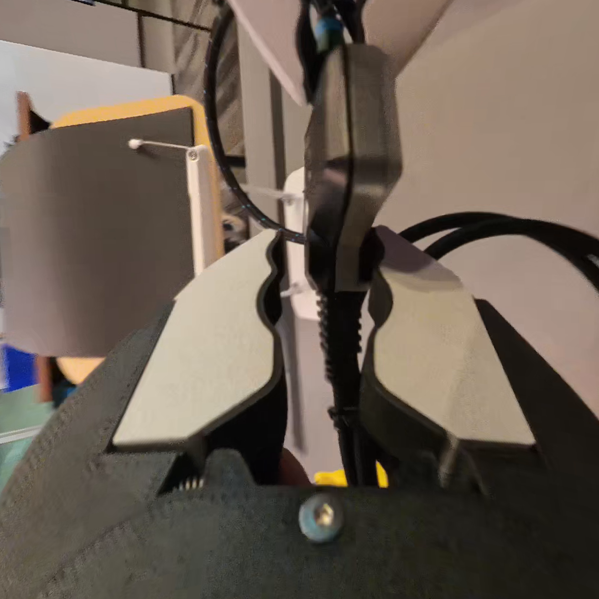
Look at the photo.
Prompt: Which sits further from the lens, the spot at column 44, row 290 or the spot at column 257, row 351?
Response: spot at column 44, row 290

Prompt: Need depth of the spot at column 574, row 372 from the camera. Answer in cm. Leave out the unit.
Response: 24

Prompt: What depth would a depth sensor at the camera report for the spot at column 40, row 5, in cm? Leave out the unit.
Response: 466

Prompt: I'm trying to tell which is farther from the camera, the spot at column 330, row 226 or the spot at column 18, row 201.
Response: spot at column 18, row 201

